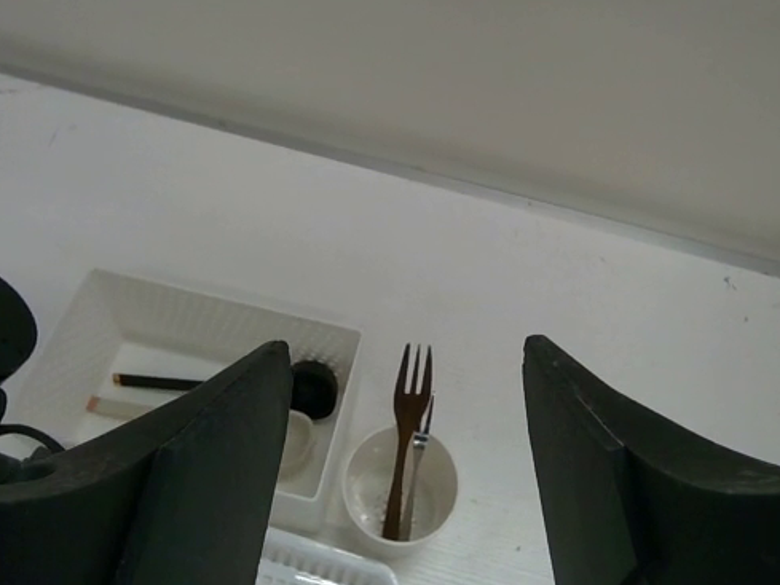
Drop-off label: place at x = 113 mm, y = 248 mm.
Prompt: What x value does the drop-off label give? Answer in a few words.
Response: 113 mm

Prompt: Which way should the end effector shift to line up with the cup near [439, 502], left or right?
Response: right

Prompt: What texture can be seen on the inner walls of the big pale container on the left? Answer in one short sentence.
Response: Its inner walls have a fine, repeating textured pattern.

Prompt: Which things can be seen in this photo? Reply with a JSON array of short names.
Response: ["gripper fingers", "brown fork", "small metal-headed fork", "white cup", "white basket", "dark stick", "light brown stick", "round black object", "white tabletop"]

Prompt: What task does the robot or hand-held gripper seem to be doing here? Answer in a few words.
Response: Handling or sorting small tableware

